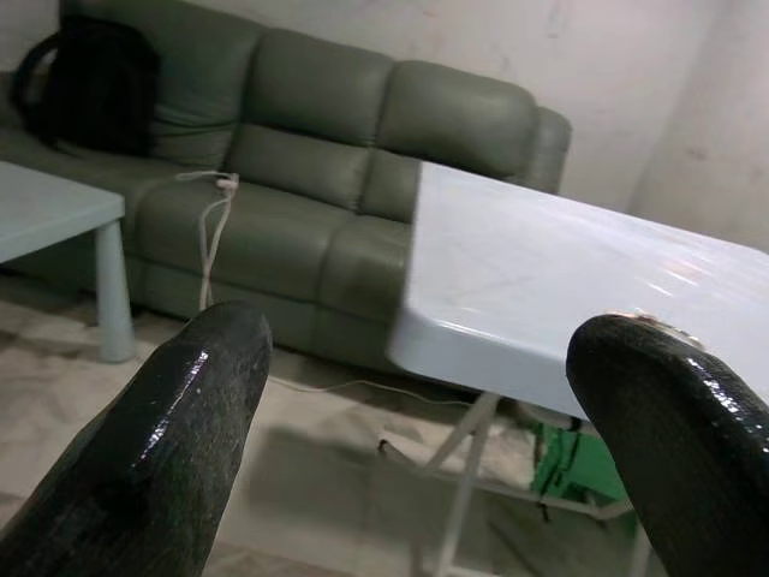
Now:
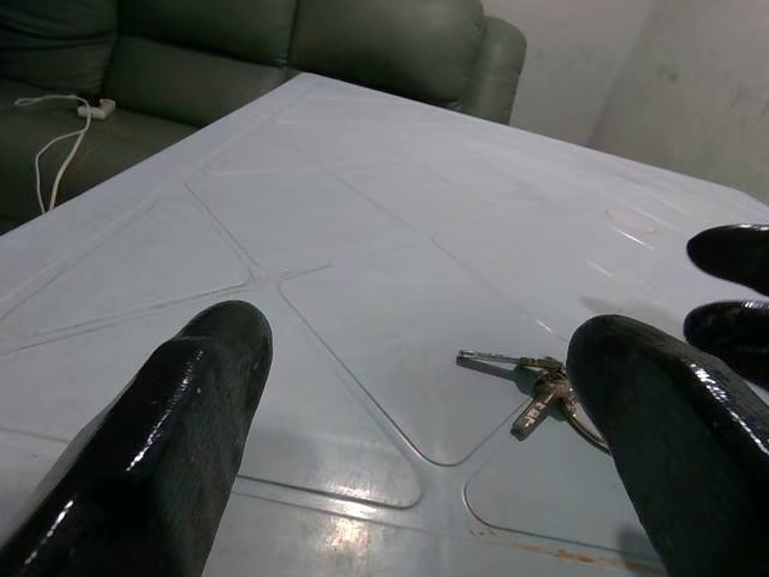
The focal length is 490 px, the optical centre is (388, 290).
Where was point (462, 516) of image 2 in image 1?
hidden
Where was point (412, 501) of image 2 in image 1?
hidden
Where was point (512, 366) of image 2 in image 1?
hidden
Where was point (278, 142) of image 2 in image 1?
[454, 216]
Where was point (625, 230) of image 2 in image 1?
[676, 274]
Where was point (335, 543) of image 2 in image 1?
hidden
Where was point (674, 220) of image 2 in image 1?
[708, 268]
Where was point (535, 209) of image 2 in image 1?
[616, 259]
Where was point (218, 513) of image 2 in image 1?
on the gripper
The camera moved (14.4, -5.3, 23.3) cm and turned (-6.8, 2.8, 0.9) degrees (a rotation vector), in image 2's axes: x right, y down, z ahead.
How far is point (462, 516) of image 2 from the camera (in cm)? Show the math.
Same point in image 1: hidden, so can't triangulate
Estimated depth ≈ 13.6 cm
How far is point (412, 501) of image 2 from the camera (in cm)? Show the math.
Same point in image 1: hidden, so can't triangulate
Estimated depth ≈ 13.7 cm
